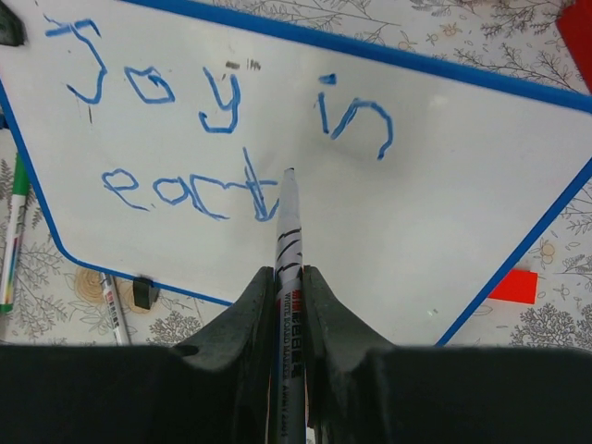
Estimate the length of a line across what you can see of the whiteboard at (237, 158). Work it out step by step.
Physical size ≈ 29.2 cm
Edge pixels: (2, 103), (541, 231)
Size in the image = √((541 − 2)² + (231 − 103)²) = 554 px
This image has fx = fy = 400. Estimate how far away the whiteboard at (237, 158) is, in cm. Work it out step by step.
Distance from the camera = focal length × physical size ÷ size in the image = 400 × 29.2 ÷ 554 = 21.1 cm
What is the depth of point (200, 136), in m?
0.21
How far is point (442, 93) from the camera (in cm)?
16.5
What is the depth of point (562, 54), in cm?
33.8
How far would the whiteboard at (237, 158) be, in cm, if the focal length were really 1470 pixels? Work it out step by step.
Distance from the camera = focal length × physical size ÷ size in the image = 1470 × 29.2 ÷ 554 = 77.5 cm
